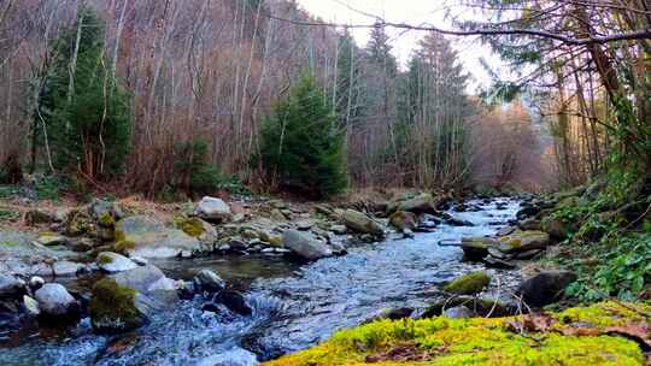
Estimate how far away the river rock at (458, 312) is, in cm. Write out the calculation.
Edges: (442, 313), (474, 312)
Physical span ≈ 22.3 cm
Apparent span = sqrt((474 - 442)^2 + (313 - 312)^2) = 32 px
Focal length ≈ 470 px
Depth = focal length * physical span / apparent span = 470 * 22.3 / 32 = 327.5 cm
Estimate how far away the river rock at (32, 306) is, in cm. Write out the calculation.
Edges: (26, 294), (35, 316)
Physical span ≈ 23.0 cm
Apparent span = sqrt((35 - 26)^2 + (316 - 294)^2) = 24 px
Depth = focal length * physical span / apparent span = 470 * 23.0 / 24 = 450.4 cm
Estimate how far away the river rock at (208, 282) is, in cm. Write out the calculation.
Edges: (194, 282), (225, 282)
Physical span ≈ 37.6 cm
Apparent span = 225 - 194 = 31 px
Depth = focal length * physical span / apparent span = 470 * 37.6 / 31 = 570.1 cm
